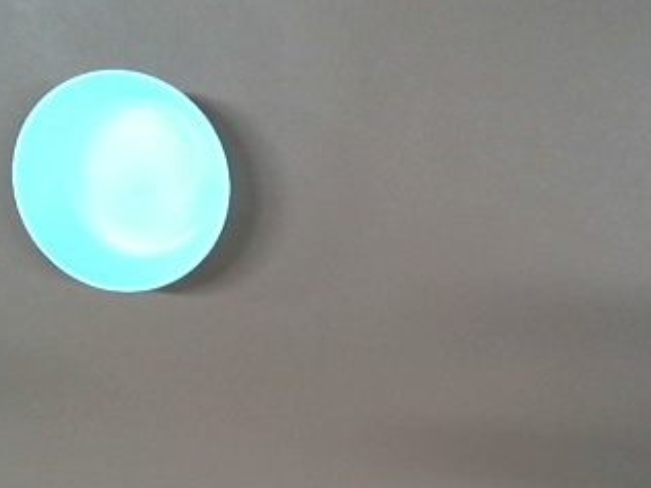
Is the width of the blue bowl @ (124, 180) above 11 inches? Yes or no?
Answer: no
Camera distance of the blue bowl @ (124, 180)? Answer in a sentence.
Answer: The scene depth at the blue bowl @ (124, 180) is 18.5 inches.
